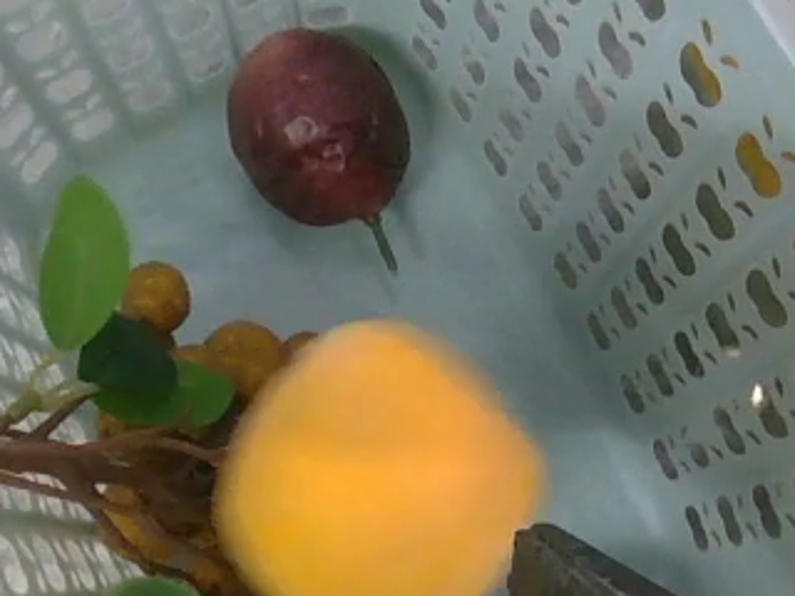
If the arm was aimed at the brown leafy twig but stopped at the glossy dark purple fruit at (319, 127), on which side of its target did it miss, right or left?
Right.

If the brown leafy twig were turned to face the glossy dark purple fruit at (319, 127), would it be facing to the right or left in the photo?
Right.

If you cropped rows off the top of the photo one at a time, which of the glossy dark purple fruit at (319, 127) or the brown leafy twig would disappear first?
The glossy dark purple fruit.

